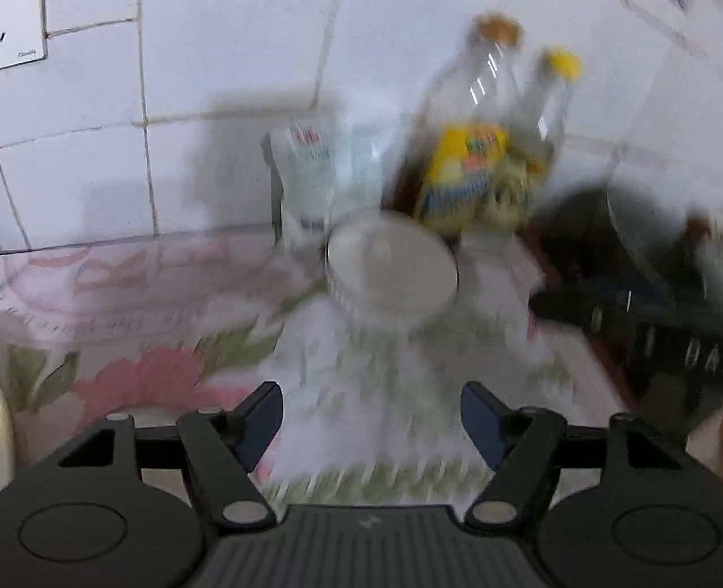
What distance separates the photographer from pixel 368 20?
30.6 cm

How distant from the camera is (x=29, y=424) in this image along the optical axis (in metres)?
0.26

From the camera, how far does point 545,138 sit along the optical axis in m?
0.40

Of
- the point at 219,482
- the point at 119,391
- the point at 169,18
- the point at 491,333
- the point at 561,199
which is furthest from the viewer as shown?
the point at 561,199

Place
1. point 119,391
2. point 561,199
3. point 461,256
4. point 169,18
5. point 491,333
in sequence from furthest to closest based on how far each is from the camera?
point 561,199 > point 461,256 > point 491,333 > point 119,391 > point 169,18

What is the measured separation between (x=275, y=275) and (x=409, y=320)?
146mm

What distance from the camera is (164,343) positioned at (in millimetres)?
337

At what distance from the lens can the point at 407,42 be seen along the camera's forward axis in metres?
0.33

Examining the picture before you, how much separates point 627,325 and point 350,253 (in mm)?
264

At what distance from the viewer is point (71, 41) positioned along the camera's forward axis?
0.23m

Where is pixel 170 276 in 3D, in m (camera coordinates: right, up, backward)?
(-0.184, 0.016, -0.382)

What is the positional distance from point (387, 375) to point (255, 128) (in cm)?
25.2

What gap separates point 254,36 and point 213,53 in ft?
0.12

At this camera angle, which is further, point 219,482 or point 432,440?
point 432,440

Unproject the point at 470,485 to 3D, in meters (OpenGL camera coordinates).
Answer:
(0.088, -0.157, -0.315)

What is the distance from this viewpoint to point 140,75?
27.9cm

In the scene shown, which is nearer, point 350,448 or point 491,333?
point 350,448

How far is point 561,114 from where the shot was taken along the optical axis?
390mm

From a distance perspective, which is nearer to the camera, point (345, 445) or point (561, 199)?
point (345, 445)

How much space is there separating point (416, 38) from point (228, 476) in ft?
1.23

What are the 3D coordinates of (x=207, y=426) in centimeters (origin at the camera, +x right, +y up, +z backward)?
(-3.6, -3.1, -9.1)

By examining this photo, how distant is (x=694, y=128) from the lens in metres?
0.53

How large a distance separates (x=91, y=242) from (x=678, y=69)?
2.593 feet
